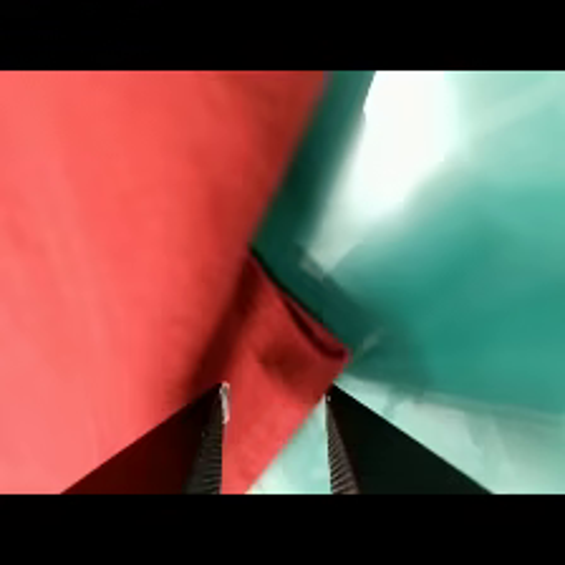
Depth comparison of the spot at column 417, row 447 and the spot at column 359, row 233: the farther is the spot at column 359, row 233.
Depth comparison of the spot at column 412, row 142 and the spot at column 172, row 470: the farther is the spot at column 412, row 142.
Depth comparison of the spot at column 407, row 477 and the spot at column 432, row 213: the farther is the spot at column 432, row 213.
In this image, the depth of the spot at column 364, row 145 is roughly 15cm.
